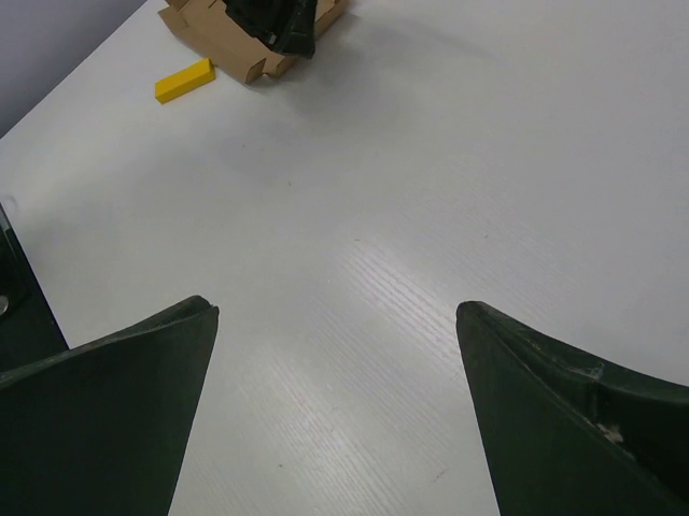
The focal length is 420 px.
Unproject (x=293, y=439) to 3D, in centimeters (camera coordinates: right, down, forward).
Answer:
(-4.0, 15.3, 35.0)

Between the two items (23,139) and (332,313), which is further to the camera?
(23,139)

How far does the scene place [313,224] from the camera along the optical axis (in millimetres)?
425

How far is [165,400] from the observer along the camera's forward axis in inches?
4.26

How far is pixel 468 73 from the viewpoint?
1.429 ft

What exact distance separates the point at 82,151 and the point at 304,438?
1.702 feet

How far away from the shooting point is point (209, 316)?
0.472ft

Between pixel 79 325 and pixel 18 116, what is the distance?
48.9cm

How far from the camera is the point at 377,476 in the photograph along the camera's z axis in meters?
0.319

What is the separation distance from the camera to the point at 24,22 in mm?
662

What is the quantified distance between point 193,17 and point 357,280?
20.11 inches

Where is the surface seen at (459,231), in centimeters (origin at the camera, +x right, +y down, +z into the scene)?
(10.4, -2.0, 37.4)

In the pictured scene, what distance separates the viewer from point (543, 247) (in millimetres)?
345

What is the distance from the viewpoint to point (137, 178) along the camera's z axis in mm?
537

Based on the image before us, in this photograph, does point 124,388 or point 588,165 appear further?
point 588,165

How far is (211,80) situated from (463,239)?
0.407 metres

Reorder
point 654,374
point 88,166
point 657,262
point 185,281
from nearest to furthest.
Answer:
point 654,374 → point 657,262 → point 185,281 → point 88,166

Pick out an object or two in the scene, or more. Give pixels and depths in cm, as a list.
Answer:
- small yellow block (185, 81): 56.2 cm
